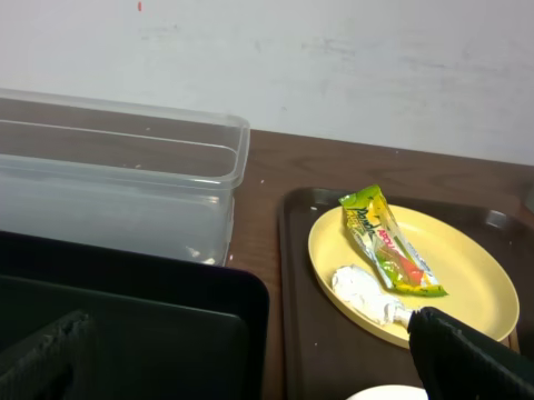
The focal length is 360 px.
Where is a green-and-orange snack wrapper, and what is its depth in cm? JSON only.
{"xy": [407, 276], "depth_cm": 32.3}
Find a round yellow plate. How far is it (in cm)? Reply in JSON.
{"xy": [482, 303], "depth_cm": 31.9}
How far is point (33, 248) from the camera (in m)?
0.277
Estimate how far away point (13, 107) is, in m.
0.395
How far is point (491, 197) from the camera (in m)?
0.498
